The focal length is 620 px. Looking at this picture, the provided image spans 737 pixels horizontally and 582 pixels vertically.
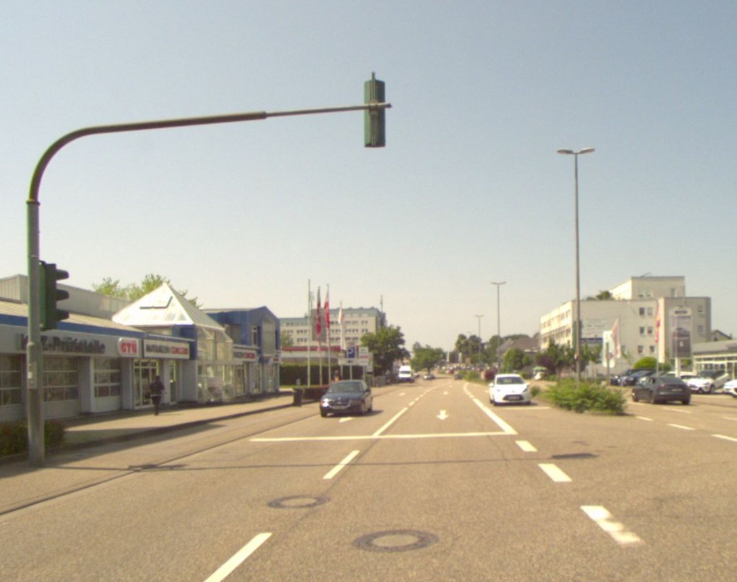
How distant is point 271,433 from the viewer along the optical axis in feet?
59.6

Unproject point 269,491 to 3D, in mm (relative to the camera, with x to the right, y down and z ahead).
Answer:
(-1416, 2962, 8975)

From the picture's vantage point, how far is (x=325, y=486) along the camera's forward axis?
9109mm

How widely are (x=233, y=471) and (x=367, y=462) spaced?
7.88 feet

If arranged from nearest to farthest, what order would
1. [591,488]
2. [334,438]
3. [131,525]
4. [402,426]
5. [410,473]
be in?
1. [131,525]
2. [591,488]
3. [410,473]
4. [334,438]
5. [402,426]

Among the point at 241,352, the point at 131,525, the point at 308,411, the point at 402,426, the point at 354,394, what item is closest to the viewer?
the point at 131,525

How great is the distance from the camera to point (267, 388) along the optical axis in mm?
52267

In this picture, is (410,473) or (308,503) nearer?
(308,503)

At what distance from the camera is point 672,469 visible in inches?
357

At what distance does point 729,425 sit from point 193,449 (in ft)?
49.9

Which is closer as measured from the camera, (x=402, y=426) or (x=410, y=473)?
(x=410, y=473)

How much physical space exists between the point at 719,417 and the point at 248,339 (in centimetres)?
3537

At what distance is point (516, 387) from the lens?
27.1m

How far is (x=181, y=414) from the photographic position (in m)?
27.5

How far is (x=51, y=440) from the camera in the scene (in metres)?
12.4

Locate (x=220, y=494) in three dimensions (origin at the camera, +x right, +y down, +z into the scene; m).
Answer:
(-2.08, 2.96, 8.89)

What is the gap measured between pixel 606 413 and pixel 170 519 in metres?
16.3

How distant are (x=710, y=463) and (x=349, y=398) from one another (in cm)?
1494

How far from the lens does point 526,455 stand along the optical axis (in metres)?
11.3

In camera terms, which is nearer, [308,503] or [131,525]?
[131,525]

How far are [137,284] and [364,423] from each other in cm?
6089

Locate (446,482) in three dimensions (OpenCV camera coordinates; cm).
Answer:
(122, 291, 901)

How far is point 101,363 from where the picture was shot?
3080 cm
